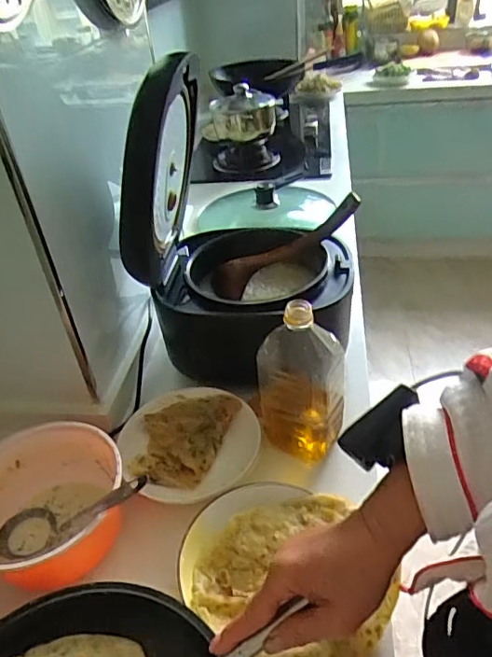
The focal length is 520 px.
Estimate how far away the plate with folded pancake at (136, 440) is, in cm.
66.0
